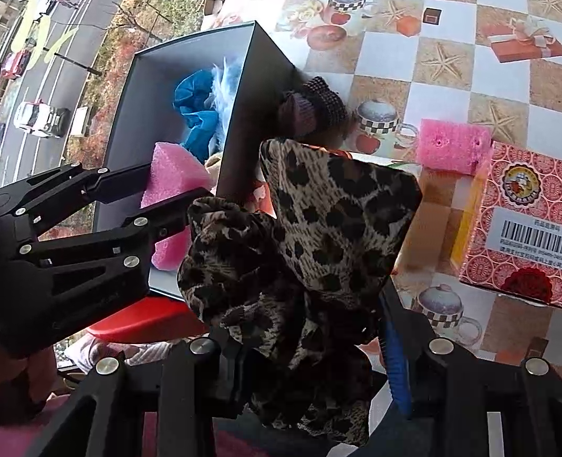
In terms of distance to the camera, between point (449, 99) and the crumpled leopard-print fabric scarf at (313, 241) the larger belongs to point (449, 99).
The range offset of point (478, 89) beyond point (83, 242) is 13 cm.
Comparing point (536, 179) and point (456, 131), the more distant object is point (456, 131).
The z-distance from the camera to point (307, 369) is 9 cm.
